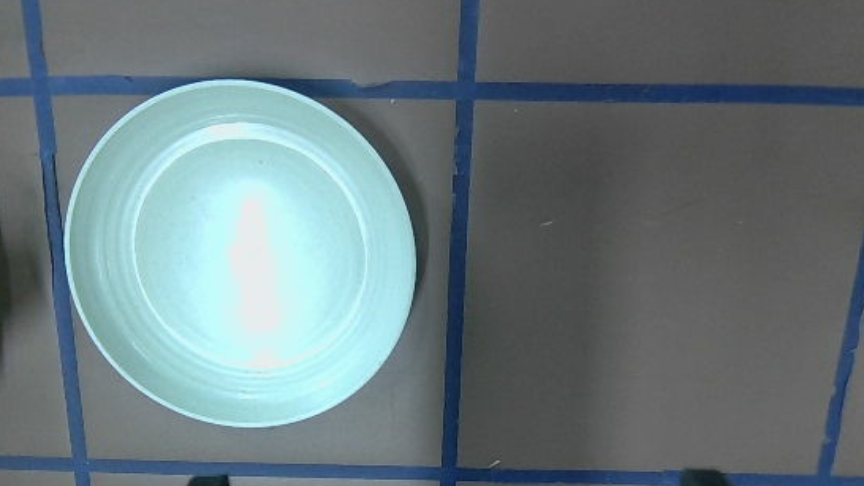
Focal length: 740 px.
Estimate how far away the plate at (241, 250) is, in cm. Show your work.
Physical size ≈ 19.6 cm
Edge pixels: (65, 253), (413, 253)
Apparent size = 413 - 65 = 348 px
Distance from the camera = focal length · physical size / apparent size = 740 · 19.6 / 348 = 41.7 cm
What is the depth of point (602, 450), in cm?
47.1
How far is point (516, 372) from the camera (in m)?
0.457
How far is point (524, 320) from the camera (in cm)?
44.8
